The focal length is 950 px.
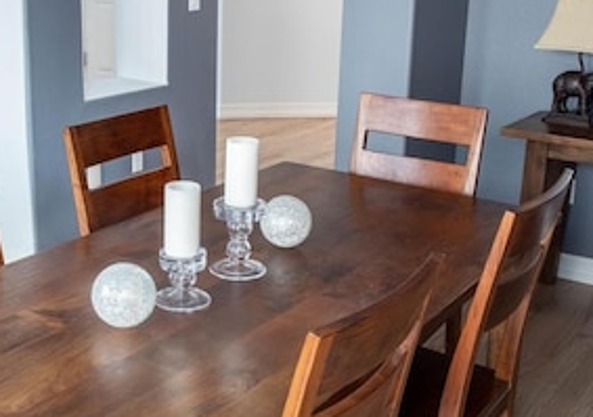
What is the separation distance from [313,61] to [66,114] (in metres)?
3.67

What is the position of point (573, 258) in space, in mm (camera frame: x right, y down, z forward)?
(1198, 218, 4154)

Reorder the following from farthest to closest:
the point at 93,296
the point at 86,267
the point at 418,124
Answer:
the point at 418,124
the point at 86,267
the point at 93,296

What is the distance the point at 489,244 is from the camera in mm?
2261

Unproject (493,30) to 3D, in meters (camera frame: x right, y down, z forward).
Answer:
(0.85, -0.77, 4.12)

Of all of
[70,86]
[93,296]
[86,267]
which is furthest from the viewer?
[70,86]

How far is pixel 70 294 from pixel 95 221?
570mm

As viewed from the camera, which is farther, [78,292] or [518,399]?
[518,399]

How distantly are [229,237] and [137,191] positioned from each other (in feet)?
1.43

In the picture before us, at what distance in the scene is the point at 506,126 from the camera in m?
3.87

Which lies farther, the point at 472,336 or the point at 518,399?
the point at 518,399

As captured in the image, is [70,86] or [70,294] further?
[70,86]

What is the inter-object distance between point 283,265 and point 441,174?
85 cm

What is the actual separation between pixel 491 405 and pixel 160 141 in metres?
1.16

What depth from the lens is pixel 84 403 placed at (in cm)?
147

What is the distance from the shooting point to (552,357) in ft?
11.1

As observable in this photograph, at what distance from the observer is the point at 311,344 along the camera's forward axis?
124 centimetres

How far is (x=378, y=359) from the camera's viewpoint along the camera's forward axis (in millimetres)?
1412

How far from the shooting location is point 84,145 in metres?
2.42

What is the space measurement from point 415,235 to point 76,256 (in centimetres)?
81

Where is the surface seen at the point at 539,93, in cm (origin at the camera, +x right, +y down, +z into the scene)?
(103, -49, 408)

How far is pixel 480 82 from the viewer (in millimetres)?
4197

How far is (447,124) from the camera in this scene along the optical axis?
2.77m
